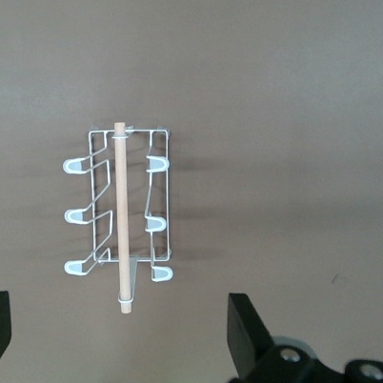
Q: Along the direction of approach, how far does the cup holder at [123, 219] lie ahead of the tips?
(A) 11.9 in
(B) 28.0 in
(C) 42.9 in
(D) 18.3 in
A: (A) 11.9 in
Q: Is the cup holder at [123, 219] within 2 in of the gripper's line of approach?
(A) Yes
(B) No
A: (A) Yes
